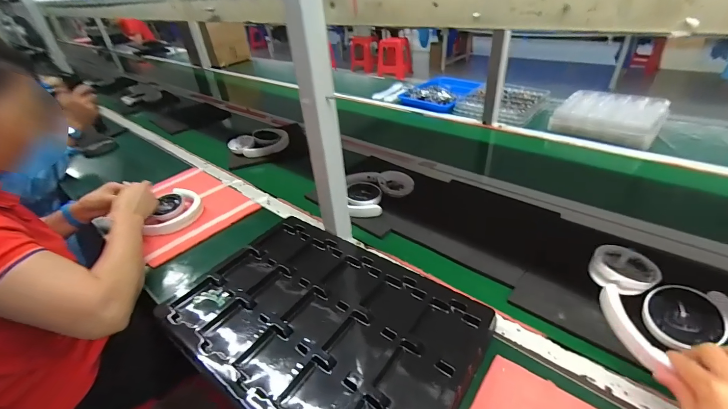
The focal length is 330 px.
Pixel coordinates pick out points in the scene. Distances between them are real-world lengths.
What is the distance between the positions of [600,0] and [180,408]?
1.360m

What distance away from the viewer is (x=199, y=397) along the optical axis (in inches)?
42.26

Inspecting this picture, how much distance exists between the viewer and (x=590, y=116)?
0.966 meters

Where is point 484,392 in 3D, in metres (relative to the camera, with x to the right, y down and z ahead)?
(0.156, 0.242, 0.430)

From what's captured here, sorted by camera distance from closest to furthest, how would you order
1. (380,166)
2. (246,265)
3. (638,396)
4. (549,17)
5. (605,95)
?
1. (549,17)
2. (638,396)
3. (246,265)
4. (380,166)
5. (605,95)

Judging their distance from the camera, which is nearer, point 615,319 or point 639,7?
point 639,7

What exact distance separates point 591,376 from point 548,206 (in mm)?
412

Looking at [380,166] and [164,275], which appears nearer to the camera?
[164,275]

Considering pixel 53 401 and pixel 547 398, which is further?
pixel 53 401

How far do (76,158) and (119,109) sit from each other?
0.649m

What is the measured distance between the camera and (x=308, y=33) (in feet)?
1.528

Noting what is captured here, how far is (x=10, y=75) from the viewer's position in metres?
0.596

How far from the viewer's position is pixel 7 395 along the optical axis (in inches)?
23.73

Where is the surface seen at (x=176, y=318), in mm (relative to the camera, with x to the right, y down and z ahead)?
(-302, 183, 535)

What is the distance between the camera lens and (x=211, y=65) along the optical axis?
2.212m

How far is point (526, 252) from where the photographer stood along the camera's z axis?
780 mm

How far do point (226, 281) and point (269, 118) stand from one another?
3.044ft

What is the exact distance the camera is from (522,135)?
3.610 ft

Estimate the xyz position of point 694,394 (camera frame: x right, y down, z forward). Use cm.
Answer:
(32.7, 18.8, 33.0)

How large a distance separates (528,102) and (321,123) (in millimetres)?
934

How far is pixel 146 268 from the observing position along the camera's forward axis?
66.0 cm

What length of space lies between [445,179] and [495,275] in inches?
11.98

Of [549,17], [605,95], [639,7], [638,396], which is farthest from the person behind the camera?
[605,95]
